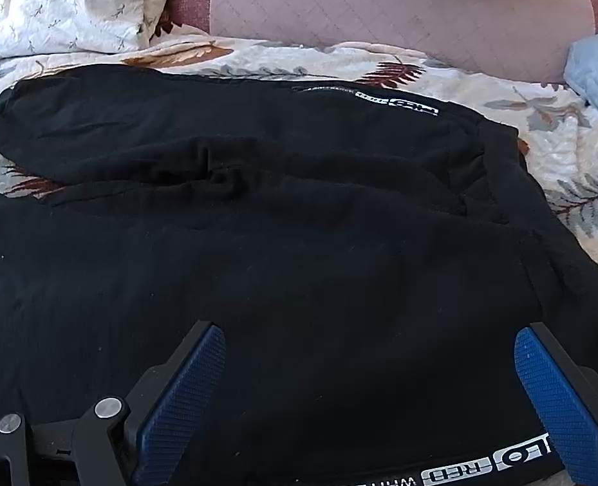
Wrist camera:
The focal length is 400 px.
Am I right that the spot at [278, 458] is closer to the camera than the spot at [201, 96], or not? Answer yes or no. Yes.
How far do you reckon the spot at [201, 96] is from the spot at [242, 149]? 14.9 centimeters.
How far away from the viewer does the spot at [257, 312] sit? 16.7 centimeters.
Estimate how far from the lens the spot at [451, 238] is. 18.8 centimeters.
